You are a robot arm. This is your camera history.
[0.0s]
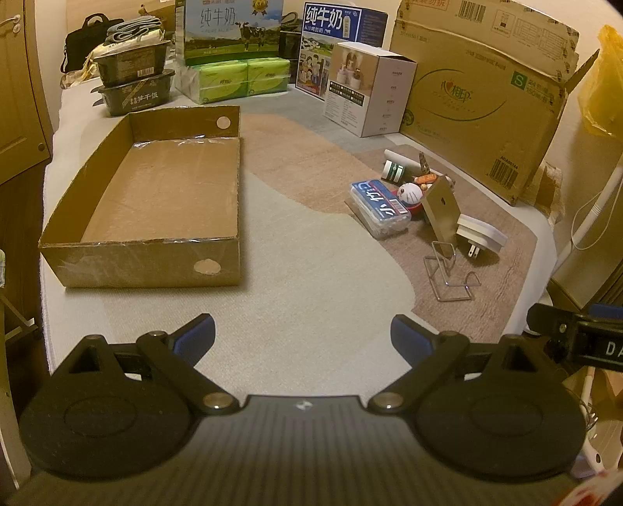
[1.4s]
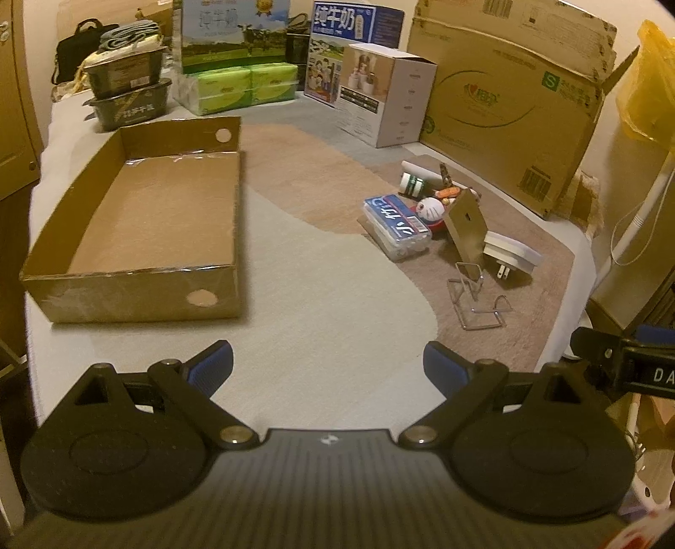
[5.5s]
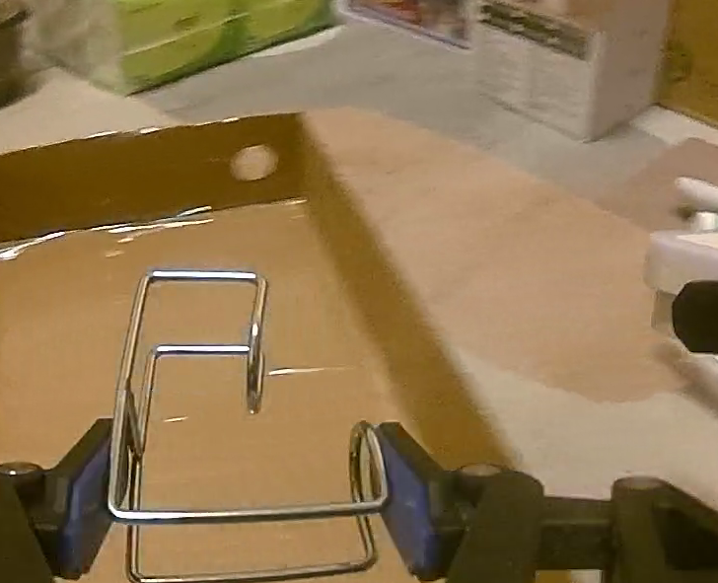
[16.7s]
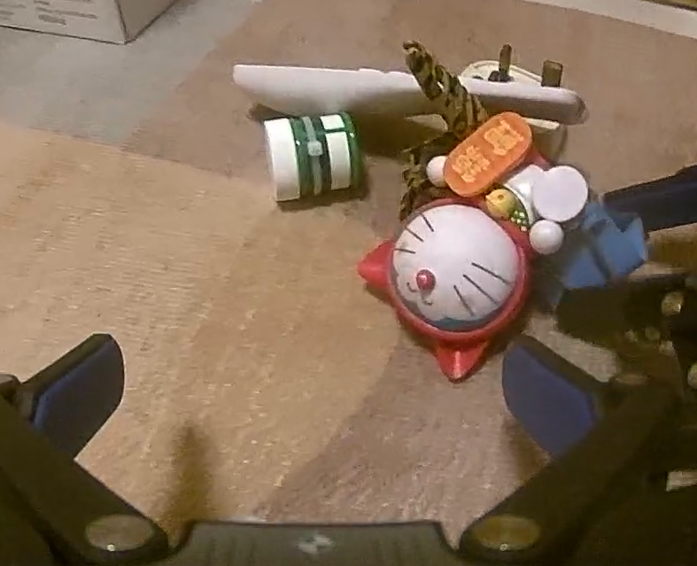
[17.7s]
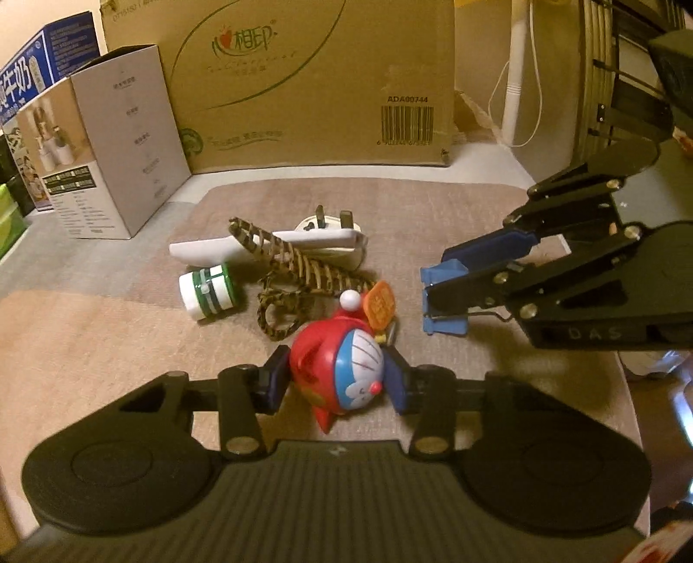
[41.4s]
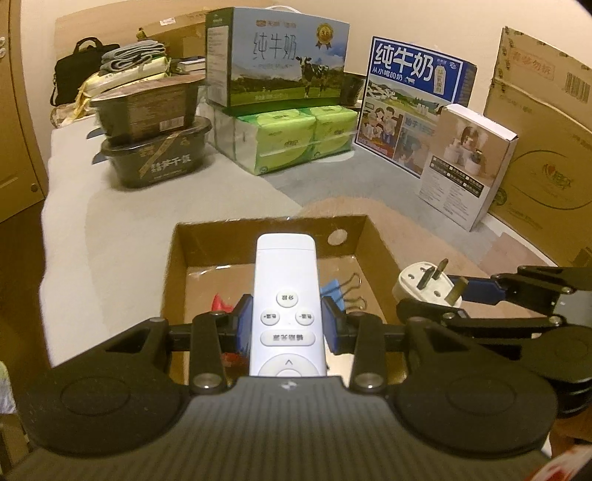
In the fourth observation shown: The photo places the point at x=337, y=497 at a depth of 18.6cm.
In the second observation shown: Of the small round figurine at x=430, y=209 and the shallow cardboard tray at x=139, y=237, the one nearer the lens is the shallow cardboard tray.
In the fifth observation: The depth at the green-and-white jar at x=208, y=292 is 18.6cm.
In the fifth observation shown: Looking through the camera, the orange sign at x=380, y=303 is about 16.0cm away.
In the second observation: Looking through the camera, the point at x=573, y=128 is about 36.0cm away.
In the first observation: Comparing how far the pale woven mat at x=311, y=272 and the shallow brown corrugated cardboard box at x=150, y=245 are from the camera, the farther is the pale woven mat.
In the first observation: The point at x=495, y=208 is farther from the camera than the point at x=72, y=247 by 25.4cm.
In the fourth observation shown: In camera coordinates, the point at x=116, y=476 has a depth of 18.9cm.
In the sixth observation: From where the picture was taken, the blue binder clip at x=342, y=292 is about 29.8cm away.
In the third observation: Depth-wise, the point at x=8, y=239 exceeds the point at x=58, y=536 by 33.1cm.
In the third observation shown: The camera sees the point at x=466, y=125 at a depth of 58.1cm.
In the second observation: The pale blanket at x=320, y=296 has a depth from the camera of 30.2cm.
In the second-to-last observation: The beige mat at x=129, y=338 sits 19.3cm from the camera.
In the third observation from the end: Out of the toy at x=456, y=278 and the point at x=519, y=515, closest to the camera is the point at x=519, y=515.
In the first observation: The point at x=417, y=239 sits 36.8cm from the camera.
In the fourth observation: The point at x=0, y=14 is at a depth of 35.0cm.
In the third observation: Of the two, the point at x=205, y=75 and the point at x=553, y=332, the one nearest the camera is the point at x=553, y=332.
